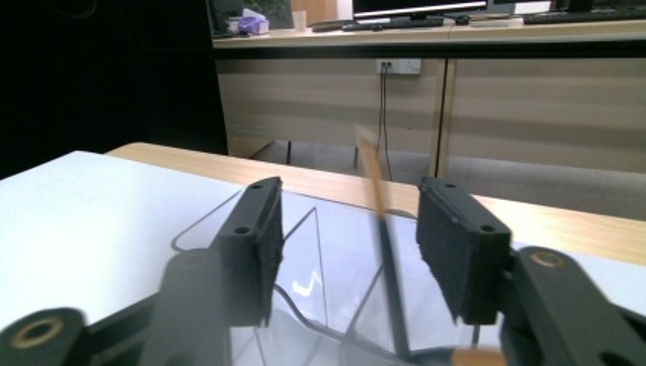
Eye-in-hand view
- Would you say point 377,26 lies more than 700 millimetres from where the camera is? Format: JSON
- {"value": true}
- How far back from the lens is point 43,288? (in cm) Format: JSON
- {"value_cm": 27.0}
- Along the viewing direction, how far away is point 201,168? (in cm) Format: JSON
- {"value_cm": 50.5}
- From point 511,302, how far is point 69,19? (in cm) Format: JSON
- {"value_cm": 170.7}
